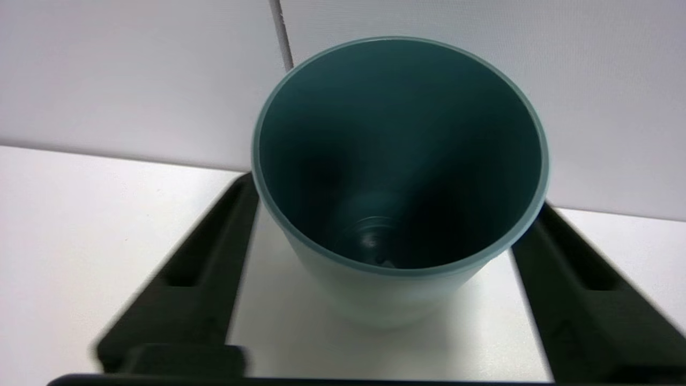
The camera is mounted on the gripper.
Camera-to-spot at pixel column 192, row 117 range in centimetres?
About 18.3cm

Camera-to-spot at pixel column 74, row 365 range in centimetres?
About 16.6cm

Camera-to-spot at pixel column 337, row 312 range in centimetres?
About 17.3cm

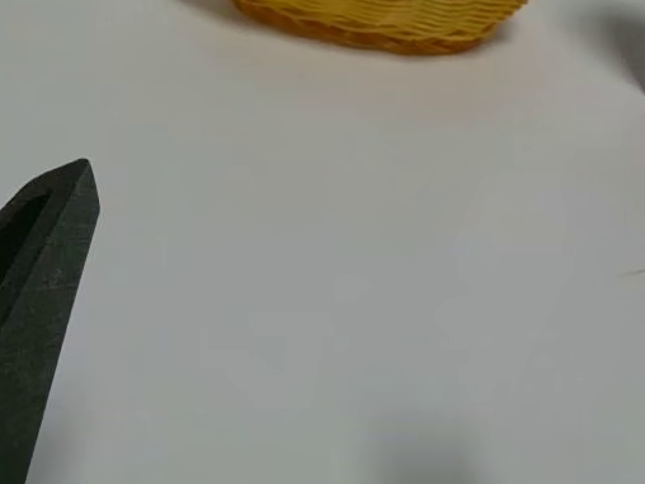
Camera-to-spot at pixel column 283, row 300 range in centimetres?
About 25.7cm

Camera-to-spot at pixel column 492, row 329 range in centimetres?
About 25.7cm

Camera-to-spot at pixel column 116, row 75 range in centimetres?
About 34.4cm

